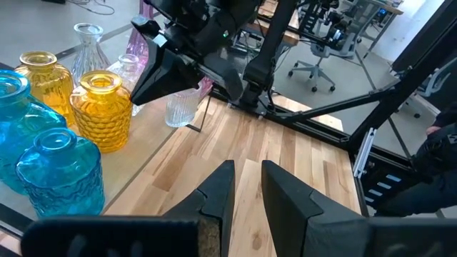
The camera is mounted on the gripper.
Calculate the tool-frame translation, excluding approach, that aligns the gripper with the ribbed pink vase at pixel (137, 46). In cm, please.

In the gripper's frame, pointing the fingers straight at the ribbed pink vase at pixel (137, 46) calls for a shift of 19.4 cm left and 5.6 cm up.

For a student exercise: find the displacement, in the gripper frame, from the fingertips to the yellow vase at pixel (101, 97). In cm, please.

The move is 16.1 cm left, 0.0 cm up and 16.8 cm forward.

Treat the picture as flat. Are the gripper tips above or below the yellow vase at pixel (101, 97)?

The gripper tips appear below the yellow vase at pixel (101, 97) in the picture.

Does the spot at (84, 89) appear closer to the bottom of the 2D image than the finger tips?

No.

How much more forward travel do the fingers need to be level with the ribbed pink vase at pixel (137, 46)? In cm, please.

38.5 cm in the pointing direction.

